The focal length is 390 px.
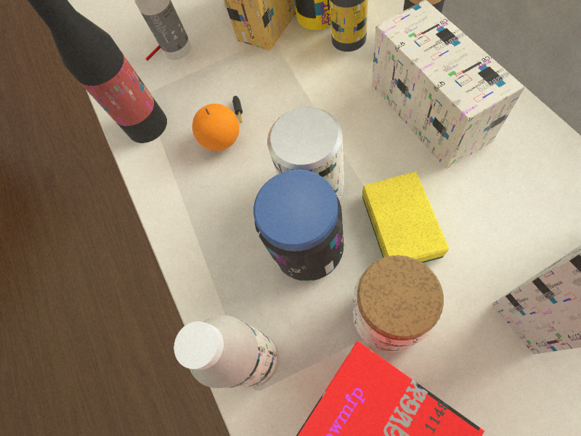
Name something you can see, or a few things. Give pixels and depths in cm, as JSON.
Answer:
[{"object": "plug", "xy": [237, 107], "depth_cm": 52.7}, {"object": "sponge", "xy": [404, 219], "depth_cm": 41.4}, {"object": "bottle", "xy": [226, 352], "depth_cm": 27.2}, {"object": "can", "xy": [309, 144], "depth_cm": 37.0}]

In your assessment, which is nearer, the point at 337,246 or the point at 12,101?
the point at 337,246

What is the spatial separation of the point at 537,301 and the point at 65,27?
0.501 meters

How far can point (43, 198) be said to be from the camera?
1534 millimetres

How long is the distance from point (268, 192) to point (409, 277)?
0.141m

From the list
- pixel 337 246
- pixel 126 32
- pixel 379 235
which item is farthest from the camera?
pixel 126 32

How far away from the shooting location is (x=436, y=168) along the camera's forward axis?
0.461m

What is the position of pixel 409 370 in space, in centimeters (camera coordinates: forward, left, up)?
(38.2, -11.8, -15.0)

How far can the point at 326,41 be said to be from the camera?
56.6 cm

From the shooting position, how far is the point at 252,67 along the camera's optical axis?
0.566 m

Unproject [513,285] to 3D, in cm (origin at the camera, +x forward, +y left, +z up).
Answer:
(39.8, -23.1, -6.9)

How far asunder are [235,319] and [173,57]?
453mm

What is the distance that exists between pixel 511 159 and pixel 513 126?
4.7 centimetres

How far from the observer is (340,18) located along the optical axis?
1.656 ft

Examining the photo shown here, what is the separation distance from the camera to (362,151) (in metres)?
0.485

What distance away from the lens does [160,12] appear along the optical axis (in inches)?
20.60

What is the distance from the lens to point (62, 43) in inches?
15.54

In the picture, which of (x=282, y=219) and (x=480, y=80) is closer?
(x=282, y=219)
